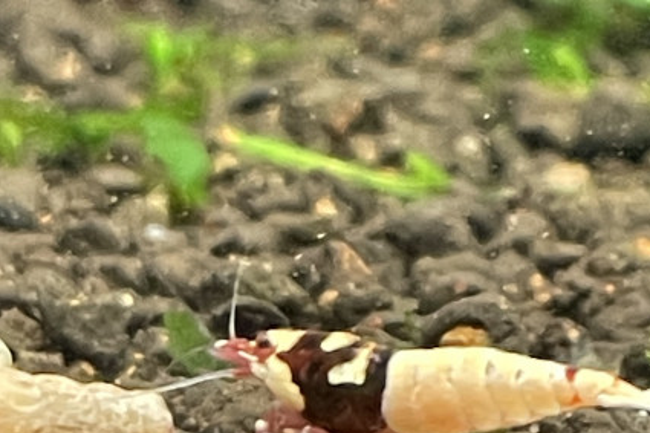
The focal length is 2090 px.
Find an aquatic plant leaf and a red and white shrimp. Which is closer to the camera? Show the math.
Aquatic plant leaf: pixel (343, 169), depth ~ 12.9 cm
Red and white shrimp: pixel (412, 393), depth ~ 9.8 cm
Compare the depths: 9.8 < 12.9
Answer: red and white shrimp
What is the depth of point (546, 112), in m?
0.137
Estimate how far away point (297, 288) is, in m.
0.114
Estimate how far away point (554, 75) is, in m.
0.141
